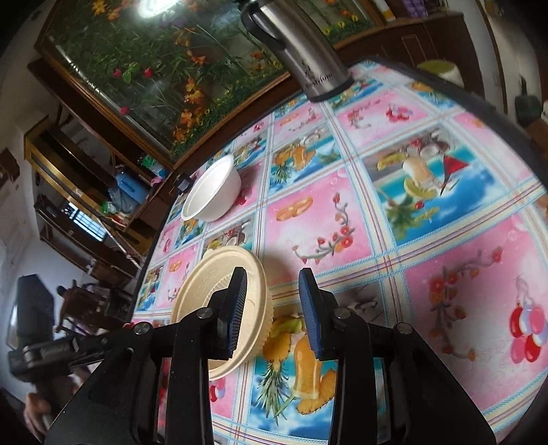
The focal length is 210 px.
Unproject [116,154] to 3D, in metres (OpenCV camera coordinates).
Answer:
(-1.288, -0.579, 1.338)

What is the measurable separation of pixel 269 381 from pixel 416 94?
0.42m

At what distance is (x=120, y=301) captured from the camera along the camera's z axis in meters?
0.99

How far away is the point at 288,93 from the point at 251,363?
4.174ft

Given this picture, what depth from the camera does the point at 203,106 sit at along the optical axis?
1.18 metres

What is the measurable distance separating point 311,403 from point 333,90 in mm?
505

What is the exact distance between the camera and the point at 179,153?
1.44 m

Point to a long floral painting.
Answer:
(164,68)

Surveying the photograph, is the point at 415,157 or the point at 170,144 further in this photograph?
the point at 170,144

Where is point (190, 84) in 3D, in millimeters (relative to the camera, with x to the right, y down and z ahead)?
(-509, -886, 1053)

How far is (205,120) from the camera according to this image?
1254mm

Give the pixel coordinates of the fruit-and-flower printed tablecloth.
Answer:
[456,260]

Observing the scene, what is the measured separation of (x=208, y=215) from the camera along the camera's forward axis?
35.5 centimetres

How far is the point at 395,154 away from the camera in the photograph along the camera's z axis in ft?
0.66

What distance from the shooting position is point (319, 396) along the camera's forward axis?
0.381ft

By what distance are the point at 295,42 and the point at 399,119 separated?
0.864ft

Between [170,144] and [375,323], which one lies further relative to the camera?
[170,144]

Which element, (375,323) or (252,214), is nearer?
(375,323)

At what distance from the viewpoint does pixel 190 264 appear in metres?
0.36
